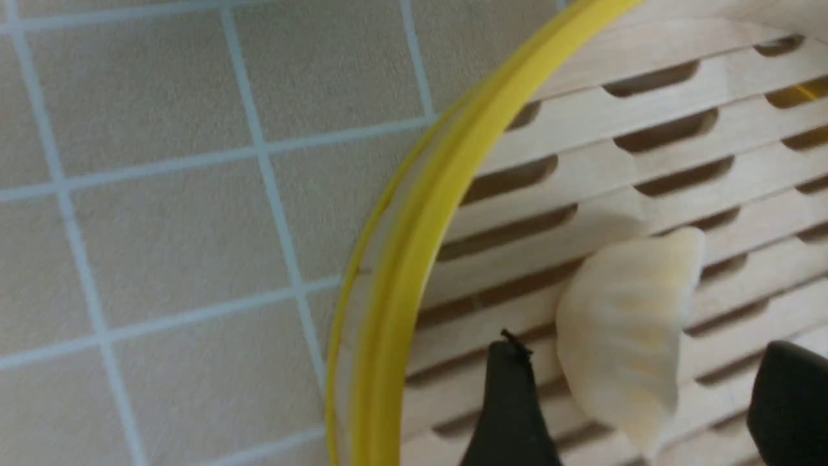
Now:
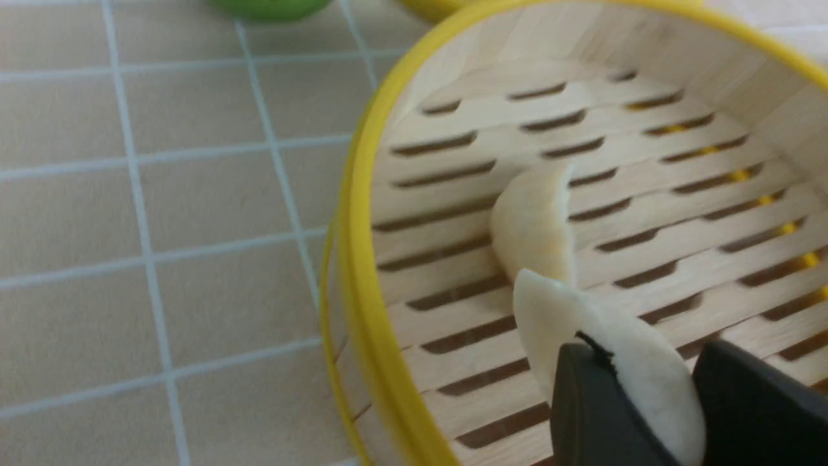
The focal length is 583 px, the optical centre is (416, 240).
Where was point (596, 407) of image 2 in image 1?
on the gripper
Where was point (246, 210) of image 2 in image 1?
[227, 255]
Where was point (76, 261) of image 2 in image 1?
[5, 348]
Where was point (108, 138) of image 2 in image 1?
[25, 151]
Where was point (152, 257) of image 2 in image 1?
[108, 335]
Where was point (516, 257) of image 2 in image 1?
[592, 380]
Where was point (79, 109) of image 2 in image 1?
out of view
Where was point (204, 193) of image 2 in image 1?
[169, 233]
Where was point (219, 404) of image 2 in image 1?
out of view
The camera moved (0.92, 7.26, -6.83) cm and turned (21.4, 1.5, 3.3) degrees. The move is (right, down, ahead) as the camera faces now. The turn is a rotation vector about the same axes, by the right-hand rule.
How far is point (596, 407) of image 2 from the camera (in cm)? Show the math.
In image 1: it moves with the camera, so can't triangulate
Depth ≈ 9.1 cm
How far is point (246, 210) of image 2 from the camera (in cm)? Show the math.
In image 1: (227, 255)
Lens distortion: small
With the camera's turn undone = (227, 255) rotated by (-21.4, -1.5, -3.3) degrees = (200, 500)
Parallax in y = 500 - 210 = 290 px
Pixels from centre = 500 - 240 = 260 px
Depth = (focal length · move down - pixels from centre · move ahead) / parallax = (583 · 7.26 - 260 · (-6.83)) / 290 = (4232.58 - (-1775.8)) / 290 = 6008.38 / 290 = 20.7 cm
